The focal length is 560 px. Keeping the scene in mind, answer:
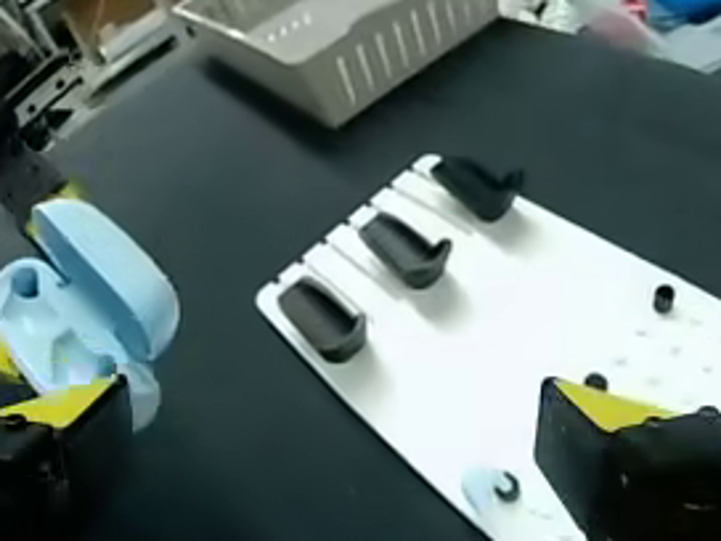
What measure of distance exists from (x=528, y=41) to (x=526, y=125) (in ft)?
0.42

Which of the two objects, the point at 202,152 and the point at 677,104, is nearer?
the point at 677,104

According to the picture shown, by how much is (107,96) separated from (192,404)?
296.5 cm

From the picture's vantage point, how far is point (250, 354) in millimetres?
339

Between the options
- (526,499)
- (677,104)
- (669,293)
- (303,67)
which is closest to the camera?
(526,499)

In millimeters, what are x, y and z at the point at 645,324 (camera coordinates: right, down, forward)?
(142, 32, 255)

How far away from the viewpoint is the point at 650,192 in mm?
313

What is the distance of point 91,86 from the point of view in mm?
2772

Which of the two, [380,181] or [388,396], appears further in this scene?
[380,181]

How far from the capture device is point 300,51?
0.59m

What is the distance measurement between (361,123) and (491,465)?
1.019 feet

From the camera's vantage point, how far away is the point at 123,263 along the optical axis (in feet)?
0.37

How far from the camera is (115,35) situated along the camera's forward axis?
2.73m

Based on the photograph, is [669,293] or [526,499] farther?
[669,293]

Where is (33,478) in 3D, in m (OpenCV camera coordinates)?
(-0.048, 0.033, 0.069)

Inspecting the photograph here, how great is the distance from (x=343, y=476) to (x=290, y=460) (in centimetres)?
3.1

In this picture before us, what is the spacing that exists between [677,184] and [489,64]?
0.698 ft

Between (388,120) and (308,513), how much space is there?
313 millimetres

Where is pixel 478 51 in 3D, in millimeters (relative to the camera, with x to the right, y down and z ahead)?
(110, -197, 475)

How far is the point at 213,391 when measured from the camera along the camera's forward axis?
330mm

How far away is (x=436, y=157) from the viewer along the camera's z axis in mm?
384

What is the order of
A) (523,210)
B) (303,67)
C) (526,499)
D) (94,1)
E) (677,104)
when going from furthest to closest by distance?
(94,1) → (303,67) → (677,104) → (523,210) → (526,499)

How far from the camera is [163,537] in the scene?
273mm
